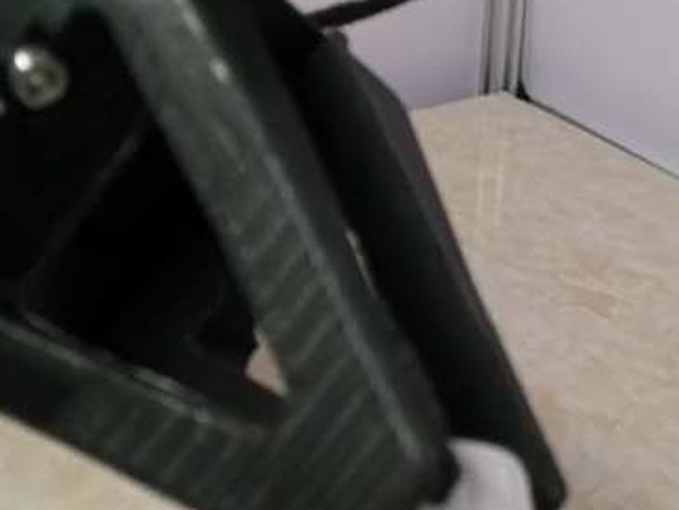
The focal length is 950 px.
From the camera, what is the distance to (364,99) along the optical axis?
140 mm

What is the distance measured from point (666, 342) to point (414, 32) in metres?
0.47

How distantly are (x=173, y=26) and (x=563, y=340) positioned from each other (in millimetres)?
503

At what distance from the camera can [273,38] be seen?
0.14 metres

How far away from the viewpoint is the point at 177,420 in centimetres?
8.8

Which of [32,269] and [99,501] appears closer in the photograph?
[32,269]

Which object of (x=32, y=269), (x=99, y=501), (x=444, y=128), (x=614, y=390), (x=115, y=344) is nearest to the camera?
(x=32, y=269)

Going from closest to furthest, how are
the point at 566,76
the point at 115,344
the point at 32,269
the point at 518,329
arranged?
the point at 32,269 → the point at 115,344 → the point at 518,329 → the point at 566,76

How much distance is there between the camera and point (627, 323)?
58.1 centimetres

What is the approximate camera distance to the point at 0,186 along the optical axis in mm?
105

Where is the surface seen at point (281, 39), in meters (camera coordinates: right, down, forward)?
(-0.009, -0.032, 0.140)

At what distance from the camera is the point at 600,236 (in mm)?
679

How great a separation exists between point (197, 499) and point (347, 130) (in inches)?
2.73

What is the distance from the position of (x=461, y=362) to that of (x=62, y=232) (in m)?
0.05

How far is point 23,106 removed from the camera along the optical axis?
102 mm

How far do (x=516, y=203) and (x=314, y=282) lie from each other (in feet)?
2.15

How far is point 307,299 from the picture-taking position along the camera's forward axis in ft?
0.28

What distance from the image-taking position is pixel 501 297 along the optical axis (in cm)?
60.8

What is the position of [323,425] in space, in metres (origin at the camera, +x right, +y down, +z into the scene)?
(-0.001, 0.015, 0.082)

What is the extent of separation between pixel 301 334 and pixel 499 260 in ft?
1.89

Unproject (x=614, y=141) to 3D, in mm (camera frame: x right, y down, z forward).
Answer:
(261, -107, 871)

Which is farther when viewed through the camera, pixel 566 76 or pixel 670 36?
pixel 566 76

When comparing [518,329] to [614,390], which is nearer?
[614,390]
